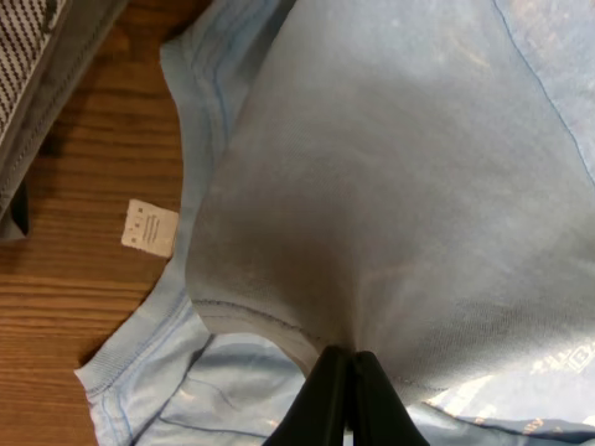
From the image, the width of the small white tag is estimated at 2.4 cm.
